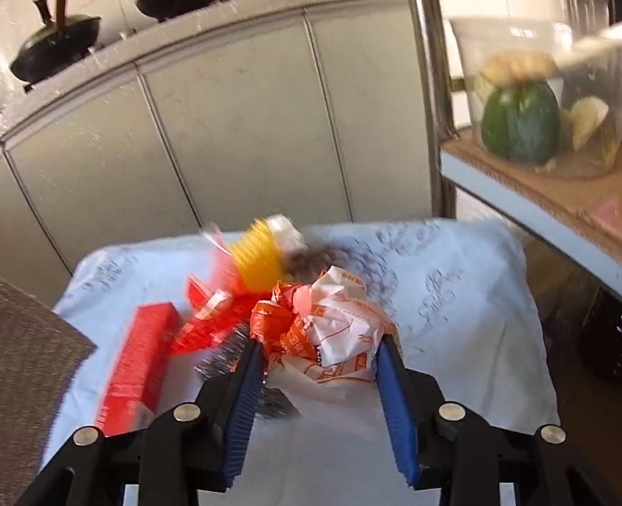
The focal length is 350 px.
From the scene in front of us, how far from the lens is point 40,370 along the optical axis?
0.13 metres

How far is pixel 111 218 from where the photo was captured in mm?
769

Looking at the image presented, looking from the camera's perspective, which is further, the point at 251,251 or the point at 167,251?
the point at 167,251

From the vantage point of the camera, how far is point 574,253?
253 mm

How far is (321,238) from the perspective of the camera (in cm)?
33.3

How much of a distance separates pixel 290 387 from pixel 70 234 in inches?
34.55

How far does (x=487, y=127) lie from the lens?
331 mm

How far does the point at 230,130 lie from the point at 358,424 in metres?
0.76

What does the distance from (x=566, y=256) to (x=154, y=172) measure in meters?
0.80

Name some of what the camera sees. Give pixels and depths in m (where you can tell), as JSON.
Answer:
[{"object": "steel-wool scourer", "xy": [227, 367]}, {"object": "crumpled orange-and-white wrapper", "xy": [326, 328], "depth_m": 0.118}, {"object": "blue floral tablecloth", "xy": [460, 291], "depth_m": 0.249}]

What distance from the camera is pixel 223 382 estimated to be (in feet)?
0.31

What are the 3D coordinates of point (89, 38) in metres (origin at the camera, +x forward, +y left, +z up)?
(0.730, 0.651, 0.627)

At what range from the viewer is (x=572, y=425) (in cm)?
43.1

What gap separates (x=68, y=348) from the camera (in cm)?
14.4

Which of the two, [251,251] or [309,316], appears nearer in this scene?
[309,316]

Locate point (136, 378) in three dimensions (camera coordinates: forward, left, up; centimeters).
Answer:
(23.3, 13.4, -9.5)

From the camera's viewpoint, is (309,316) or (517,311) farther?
(517,311)

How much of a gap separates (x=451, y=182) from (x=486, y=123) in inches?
4.11
